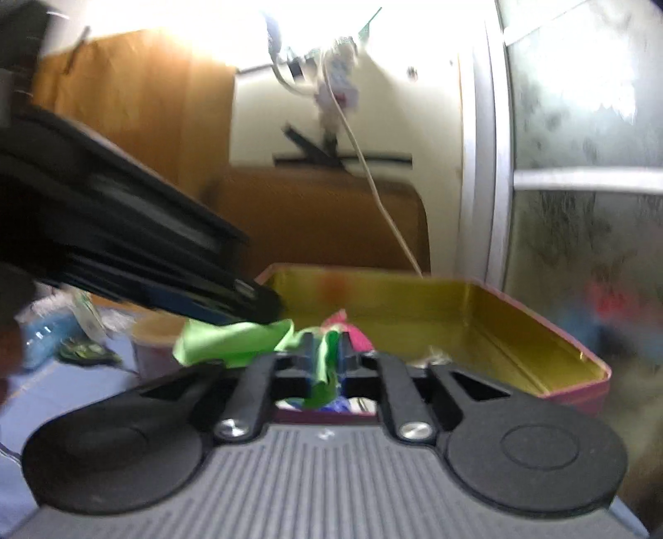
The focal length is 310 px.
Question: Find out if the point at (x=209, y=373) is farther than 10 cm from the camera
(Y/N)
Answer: N

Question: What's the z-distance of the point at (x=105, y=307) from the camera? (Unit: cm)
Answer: roughly 42.4 cm

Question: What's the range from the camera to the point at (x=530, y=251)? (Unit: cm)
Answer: roughly 38.9 cm

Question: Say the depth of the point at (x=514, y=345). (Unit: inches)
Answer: roughly 11.7 in

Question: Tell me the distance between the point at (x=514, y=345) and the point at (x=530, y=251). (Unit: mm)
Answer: roughly 172 mm

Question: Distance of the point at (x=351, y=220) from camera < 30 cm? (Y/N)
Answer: N

